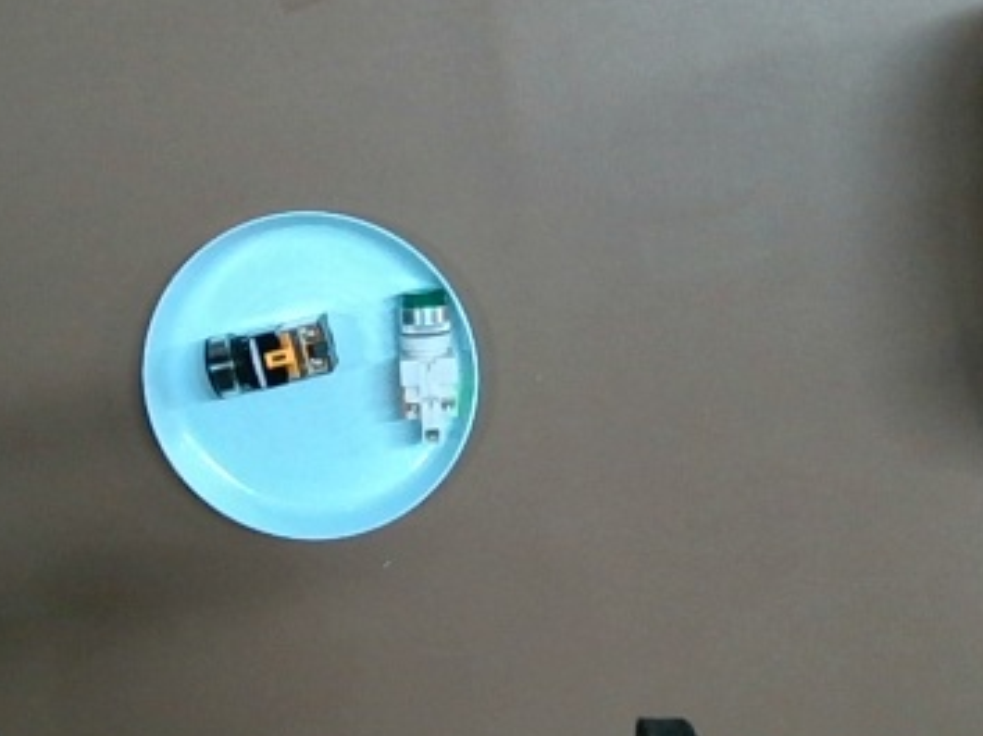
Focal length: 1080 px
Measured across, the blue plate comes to nineteen centimetres.
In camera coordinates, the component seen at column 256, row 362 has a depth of fifty-eight centimetres.
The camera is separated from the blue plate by sixty-two centimetres.
